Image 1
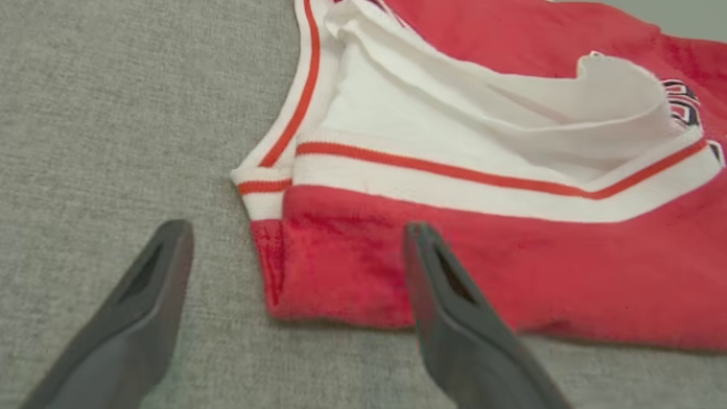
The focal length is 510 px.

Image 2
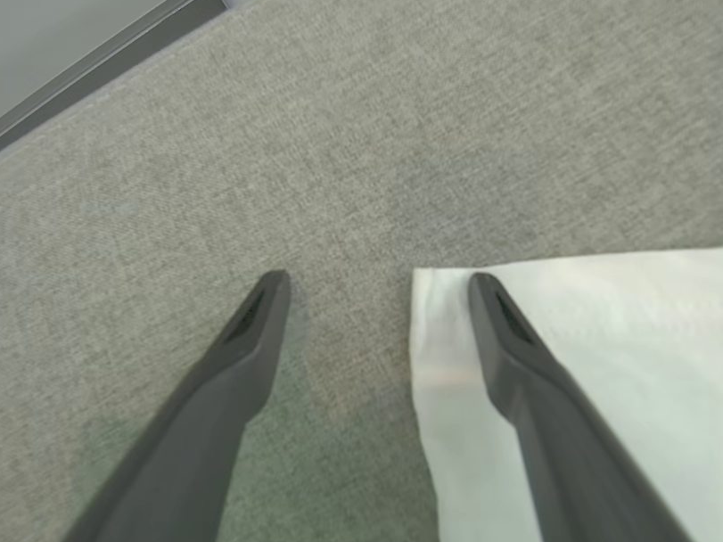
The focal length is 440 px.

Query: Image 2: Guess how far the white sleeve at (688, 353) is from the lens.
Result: 3.6 inches.
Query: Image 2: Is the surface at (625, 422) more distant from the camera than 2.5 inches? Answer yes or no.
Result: Yes.
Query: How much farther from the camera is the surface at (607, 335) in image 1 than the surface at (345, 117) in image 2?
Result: 1.7 inches.
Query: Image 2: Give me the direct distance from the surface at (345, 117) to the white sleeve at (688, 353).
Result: 3.7 inches.
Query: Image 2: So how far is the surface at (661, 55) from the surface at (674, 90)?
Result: 0.4 inches.
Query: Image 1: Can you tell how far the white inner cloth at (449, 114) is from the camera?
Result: 7.0 inches.
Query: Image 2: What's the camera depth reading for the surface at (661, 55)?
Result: 4.0 inches.
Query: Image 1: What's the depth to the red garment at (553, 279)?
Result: 5.8 inches.
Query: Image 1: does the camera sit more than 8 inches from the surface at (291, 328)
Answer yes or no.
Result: No.
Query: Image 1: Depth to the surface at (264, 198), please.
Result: 5.3 inches.
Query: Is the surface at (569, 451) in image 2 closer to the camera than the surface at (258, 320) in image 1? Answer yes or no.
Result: Yes.
